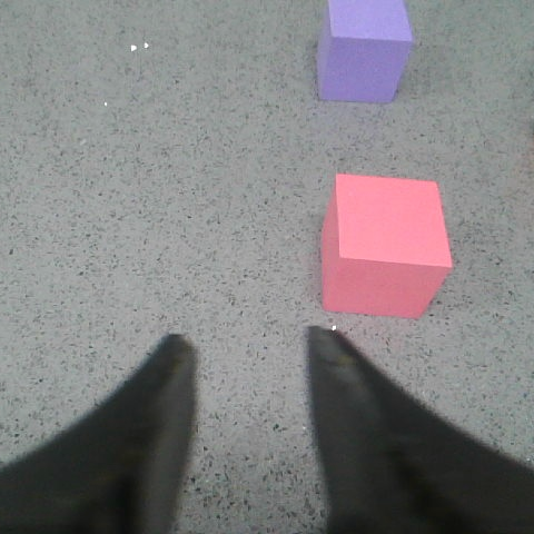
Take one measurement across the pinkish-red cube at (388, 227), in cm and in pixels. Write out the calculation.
Physical size ≈ 8.3 cm
Edges: (381, 315), (392, 178)
Size in the image = √((392 - 381)² + (315 - 178)²) = 137 px
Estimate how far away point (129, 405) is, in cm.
8.7
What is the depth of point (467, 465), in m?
0.067
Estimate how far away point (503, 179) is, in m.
0.410
